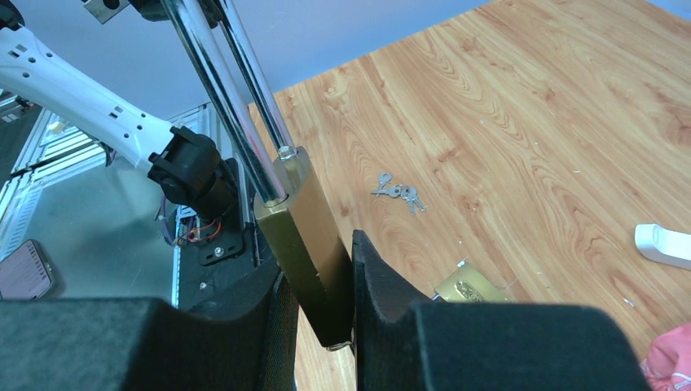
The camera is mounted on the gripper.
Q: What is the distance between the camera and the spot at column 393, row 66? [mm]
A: ~659 mm
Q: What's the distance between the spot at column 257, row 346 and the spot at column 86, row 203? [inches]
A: ~31.1 in
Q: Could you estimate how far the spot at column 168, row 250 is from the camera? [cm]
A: ~54.7 cm
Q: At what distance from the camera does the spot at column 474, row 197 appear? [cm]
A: ~45.4 cm
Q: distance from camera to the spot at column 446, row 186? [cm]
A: ~47.6 cm
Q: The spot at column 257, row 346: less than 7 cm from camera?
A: yep
